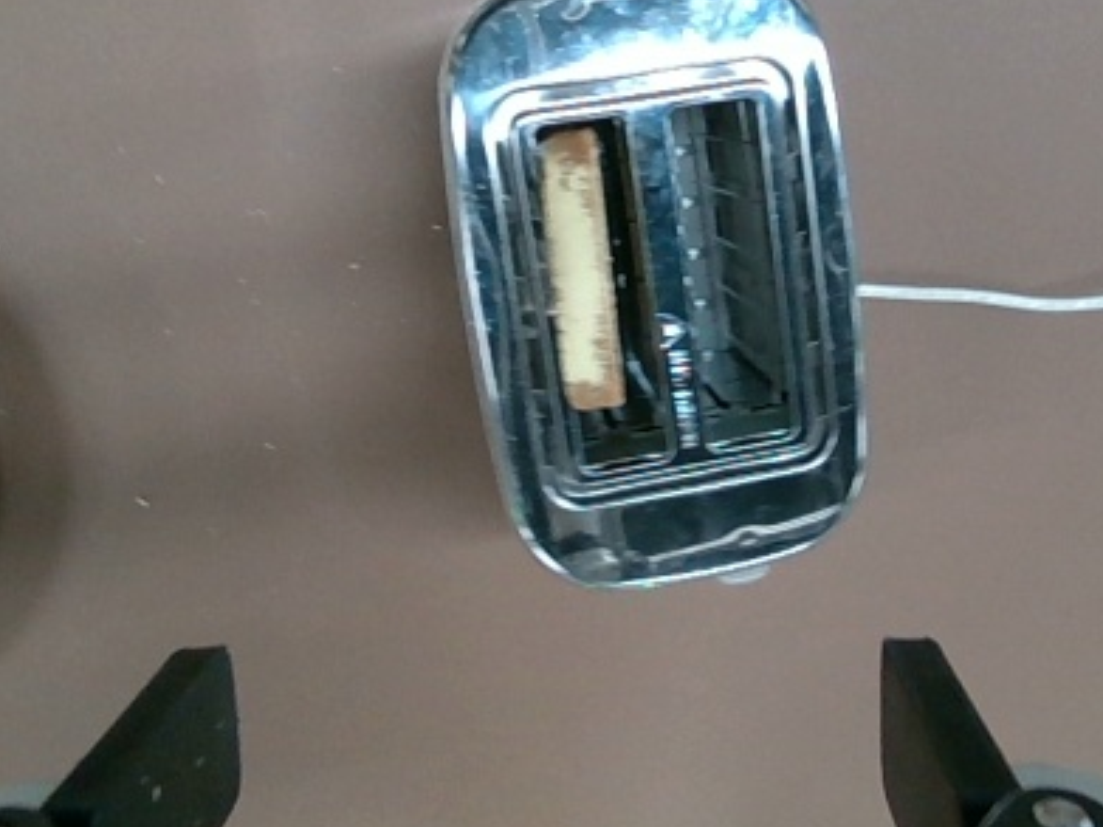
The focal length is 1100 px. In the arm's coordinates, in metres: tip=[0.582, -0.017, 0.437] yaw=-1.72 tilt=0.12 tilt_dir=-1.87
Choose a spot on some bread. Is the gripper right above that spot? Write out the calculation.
Bread: at (579, 306)
Going straight down, the gripper lands at: (518, 330)
Gap right in the image ≈ 0.024 m
Gap up in the image ≈ 0.008 m
Image right, in the arm's axes = (cos(yaw), sin(yaw)) = (cos(-1.72), sin(-1.72)) = (-0.149, -0.989)
Image up, in the arm's axes = (-sin(yaw), cos(yaw)) = (0.989, -0.149)
Move = gap right × image right + gap up × image up = 0.024 × (-0.149, -0.989) + 0.008 × (0.989, -0.149) = (0.004, -0.025) m
Goal = tip + move = (0.582, -0.017) + (0.004, -0.025) = (0.586, -0.042) m
Length of the move = √(0.004² + (-0.025)²) = 0.025 m
Lined up (within 0.02 m)? 0.025 ≥ 0.02, so no
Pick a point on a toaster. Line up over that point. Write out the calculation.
Toaster: at (655, 272)
Going straight down, the gripper lands at: (518, 330)
Gap right in the image ≈ 0.053 m
Gap up in the image ≈ 0.021 m
Image right, in the arm's axes = (cos(yaw), sin(yaw)) = (cos(-1.72), sin(-1.72)) = (-0.149, -0.989)
Image up, in the arm's axes = (-sin(yaw), cos(yaw)) = (0.989, -0.149)
Move = gap right × image right + gap up × image up = 0.053 × (-0.149, -0.989) + 0.021 × (0.989, -0.149) = (0.013, -0.056) m
Goal = tip + move = (0.582, -0.017) + (0.013, -0.056) = (0.595, -0.073) m
Length of the move = √(0.013² + (-0.056)²) = 0.057 m
Lined up before the move (within 0.02 m)? 0.057 ≥ 0.02, so no
